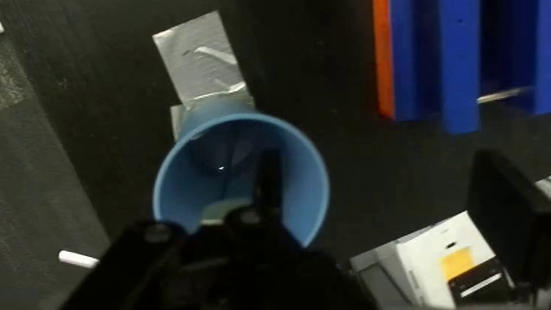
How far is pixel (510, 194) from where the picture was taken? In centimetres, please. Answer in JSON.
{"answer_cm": 13.1}
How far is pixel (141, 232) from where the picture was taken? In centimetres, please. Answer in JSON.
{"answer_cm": 11.3}
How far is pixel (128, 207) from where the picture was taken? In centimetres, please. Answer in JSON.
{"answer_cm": 45.2}
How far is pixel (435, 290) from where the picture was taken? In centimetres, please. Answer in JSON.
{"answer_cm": 115.1}
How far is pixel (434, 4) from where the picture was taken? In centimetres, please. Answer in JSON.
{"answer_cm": 35.3}
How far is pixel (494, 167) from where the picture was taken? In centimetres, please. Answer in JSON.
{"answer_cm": 14.3}
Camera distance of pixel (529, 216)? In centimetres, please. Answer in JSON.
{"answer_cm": 11.9}
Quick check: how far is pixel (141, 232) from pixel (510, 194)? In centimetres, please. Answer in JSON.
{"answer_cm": 8.6}
